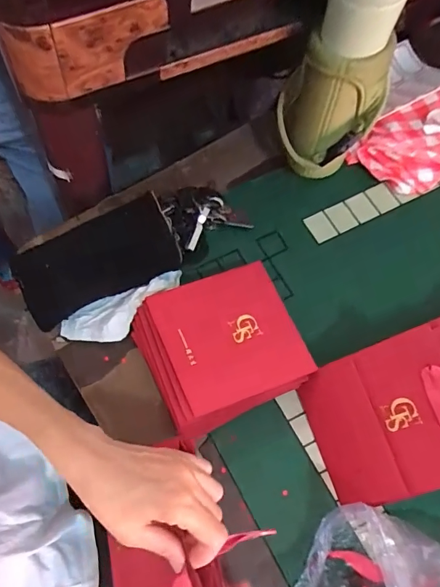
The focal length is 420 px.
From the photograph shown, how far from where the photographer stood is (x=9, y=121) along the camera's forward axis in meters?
0.59

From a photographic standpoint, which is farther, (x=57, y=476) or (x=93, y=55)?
(x=57, y=476)

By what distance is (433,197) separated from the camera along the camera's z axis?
1.976 feet

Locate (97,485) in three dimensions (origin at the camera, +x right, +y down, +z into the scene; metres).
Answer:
(-0.090, 0.141, 0.275)

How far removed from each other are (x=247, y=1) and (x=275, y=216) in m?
0.21

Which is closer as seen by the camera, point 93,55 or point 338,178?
point 93,55

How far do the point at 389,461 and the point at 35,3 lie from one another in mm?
477

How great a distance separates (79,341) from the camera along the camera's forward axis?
0.47m

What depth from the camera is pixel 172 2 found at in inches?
15.77

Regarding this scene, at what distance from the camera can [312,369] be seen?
1.448 feet

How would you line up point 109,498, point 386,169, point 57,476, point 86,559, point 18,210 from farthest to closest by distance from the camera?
1. point 18,210
2. point 386,169
3. point 57,476
4. point 86,559
5. point 109,498

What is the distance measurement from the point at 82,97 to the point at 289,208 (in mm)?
274

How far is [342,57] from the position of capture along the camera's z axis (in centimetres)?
47.3

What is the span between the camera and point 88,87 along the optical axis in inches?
16.73

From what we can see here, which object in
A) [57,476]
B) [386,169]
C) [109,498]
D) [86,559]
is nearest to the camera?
[109,498]

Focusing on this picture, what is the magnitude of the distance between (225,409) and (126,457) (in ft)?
0.47

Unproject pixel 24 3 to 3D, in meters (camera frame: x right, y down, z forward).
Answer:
(-0.150, -0.208, 0.341)

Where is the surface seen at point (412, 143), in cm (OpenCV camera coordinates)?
(23.0, -17.1, 60.2)

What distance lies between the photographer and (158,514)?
27.1 cm

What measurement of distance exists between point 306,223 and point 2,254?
0.65 m

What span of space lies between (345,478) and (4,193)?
1072 millimetres

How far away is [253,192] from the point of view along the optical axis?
0.58m
